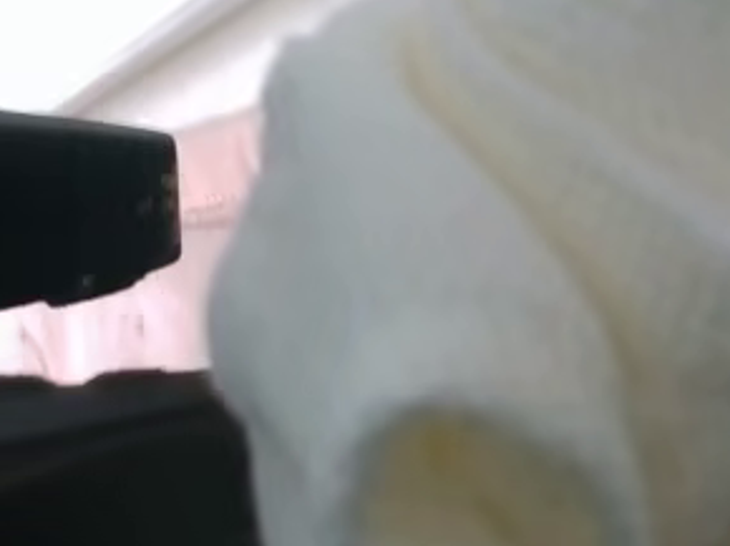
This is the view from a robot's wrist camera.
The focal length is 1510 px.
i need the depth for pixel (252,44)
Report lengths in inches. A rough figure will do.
Roughly 10 inches from the viewpoint.
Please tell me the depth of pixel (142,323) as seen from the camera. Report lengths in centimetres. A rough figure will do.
About 31 centimetres from the camera.
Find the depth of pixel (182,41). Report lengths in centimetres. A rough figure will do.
Pixel (182,41) sits about 29 centimetres away.
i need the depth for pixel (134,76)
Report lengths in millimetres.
312 millimetres from the camera.
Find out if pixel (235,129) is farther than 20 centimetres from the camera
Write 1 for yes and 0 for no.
1
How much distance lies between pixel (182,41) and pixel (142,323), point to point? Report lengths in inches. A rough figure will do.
My estimate is 2 inches.
